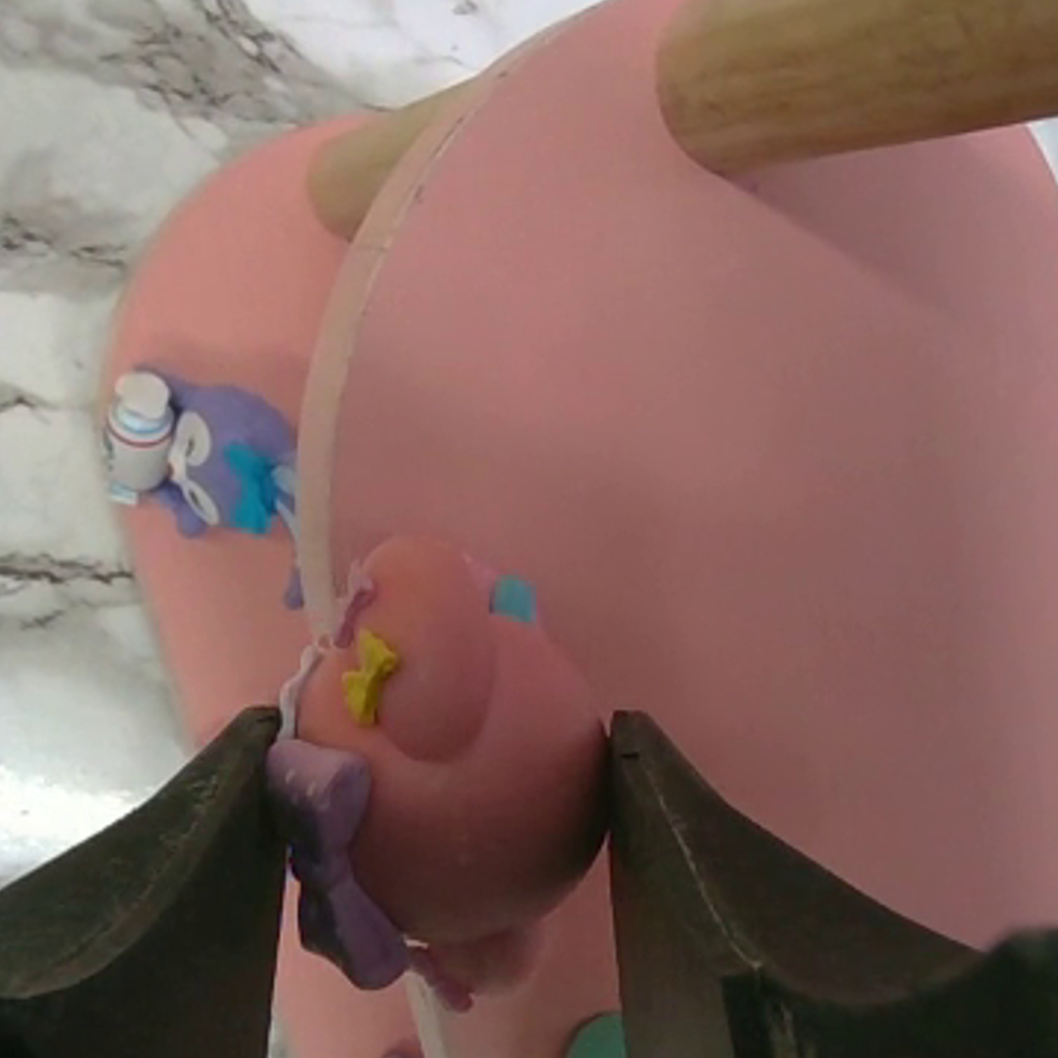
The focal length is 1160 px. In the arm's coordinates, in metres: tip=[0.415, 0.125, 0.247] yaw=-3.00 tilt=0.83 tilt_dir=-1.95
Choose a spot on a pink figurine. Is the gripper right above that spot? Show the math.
Pink figurine: at (464, 735)
Spot straight below the gripper: (450, 733)
Gap right in the image ≈ -0.009 m
Gap up in the image ≈ 0.007 m
Image right, in the arm's axes = (cos(yaw), sin(yaw)) = (cos(-3.00), sin(-3.00)) = (-0.990, -0.141)
Image up, in the arm's axes = (-sin(yaw), cos(yaw)) = (0.141, -0.990)
Move = gap right × image right + gap up × image up = -0.009 × (-0.990, -0.141) + 0.007 × (0.141, -0.990) = (0.010, -0.006) m
New position = tip + move = (0.415, 0.125) + (0.010, -0.006) = (0.425, 0.119) m
Length of the move = √(0.010² + (-0.006)²) = 0.012 m
Lined up (within 0.02 m)? 0.012 < 0.02, so yes
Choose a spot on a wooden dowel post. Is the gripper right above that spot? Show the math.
Wooden dowel post: at (1024, 1)
Spot straight below the gripper: (450, 733)
Gap right in the image ≈ 0.057 m
Gap up in the image ≈ 0.087 m
Image right, in the arm's axes = (cos(yaw), sin(yaw)) = (cos(-3.00), sin(-3.00)) = (-0.990, -0.141)
Image up, in the arm's axes = (-sin(yaw), cos(yaw)) = (0.141, -0.990)
Move = gap right × image right + gap up × image up = 0.057 × (-0.990, -0.141) + 0.087 × (0.141, -0.990) = (-0.044, -0.094) m
New position = tip + move = (0.415, 0.125) + (-0.044, -0.094) = (0.371, 0.031) m
Length of the move = √((-0.044)² + (-0.094)²) = 0.104 m
Lined up (within 0.02 m)? 0.104 ≥ 0.02, so no
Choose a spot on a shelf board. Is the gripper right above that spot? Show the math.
Shelf board: at (785, 455)
Spot straight below the gripper: (450, 733)
Gap right in the image ≈ 0.085 m
Gap up in the image ≈ 0.030 m
Image right, in the arm's axes = (cos(yaw), sin(yaw)) = (cos(-3.00), sin(-3.00)) = (-0.990, -0.141)
Image up, in the arm's axes = (-sin(yaw), cos(yaw)) = (0.141, -0.990)
Move = gap right × image right + gap up × image up = 0.085 × (-0.990, -0.141) + 0.030 × (0.141, -0.990) = (-0.080, -0.042) m
New position = tip + move = (0.415, 0.125) + (-0.080, -0.042) = (0.335, 0.083) m
Length of the move = √((-0.080)² + (-0.042)²) = 0.090 m
Lined up (within 0.02 m)? 0.090 ≥ 0.02, so no
